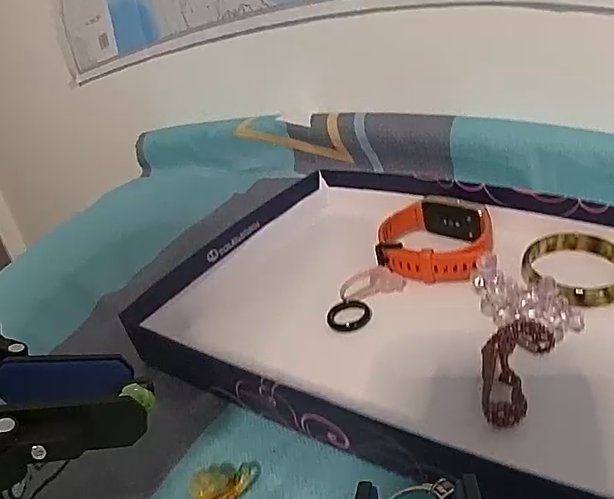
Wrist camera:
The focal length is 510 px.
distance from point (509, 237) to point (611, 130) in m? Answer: About 0.129 m.
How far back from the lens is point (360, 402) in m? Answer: About 0.209 m.
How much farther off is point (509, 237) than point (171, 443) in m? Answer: About 0.069 m.
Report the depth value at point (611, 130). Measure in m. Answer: About 0.315 m.
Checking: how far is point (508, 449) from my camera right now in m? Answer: About 0.167 m.
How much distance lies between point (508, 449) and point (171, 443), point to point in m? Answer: About 0.150 m.
